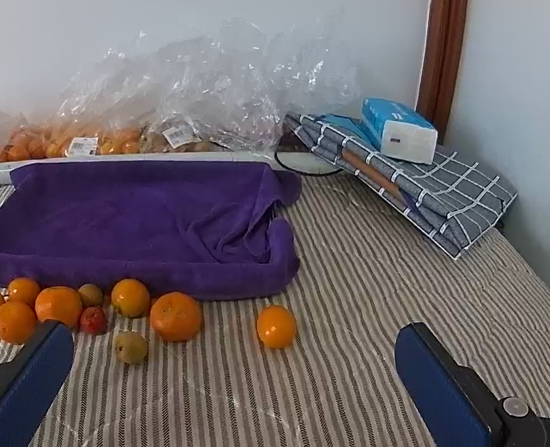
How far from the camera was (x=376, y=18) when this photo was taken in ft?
2.000

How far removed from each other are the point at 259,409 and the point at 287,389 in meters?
0.028

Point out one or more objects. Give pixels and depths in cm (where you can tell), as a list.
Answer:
- folded checked cloth (443, 190)
- tissue pack (400, 128): 51.8 cm
- large orange (175, 316): 28.7 cm
- lone orange (277, 325): 29.5 cm

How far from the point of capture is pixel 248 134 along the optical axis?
1.742ft

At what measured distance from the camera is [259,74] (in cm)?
50.0

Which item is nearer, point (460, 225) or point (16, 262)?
point (16, 262)

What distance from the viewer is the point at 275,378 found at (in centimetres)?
27.8

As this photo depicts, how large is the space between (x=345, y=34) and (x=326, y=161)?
27.0 centimetres

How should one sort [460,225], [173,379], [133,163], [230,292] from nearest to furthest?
[173,379], [230,292], [460,225], [133,163]

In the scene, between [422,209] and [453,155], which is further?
[453,155]

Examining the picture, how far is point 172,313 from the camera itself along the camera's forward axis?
11.31 inches

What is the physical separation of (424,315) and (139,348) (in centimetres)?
25.9

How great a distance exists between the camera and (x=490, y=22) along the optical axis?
0.511 m

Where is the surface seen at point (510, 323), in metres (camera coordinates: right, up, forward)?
(0.249, -0.105, 0.332)

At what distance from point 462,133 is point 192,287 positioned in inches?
23.42

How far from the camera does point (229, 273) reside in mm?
326

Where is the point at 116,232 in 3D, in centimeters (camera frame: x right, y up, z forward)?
(-17.9, -1.0, 40.3)

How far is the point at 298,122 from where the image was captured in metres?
0.557
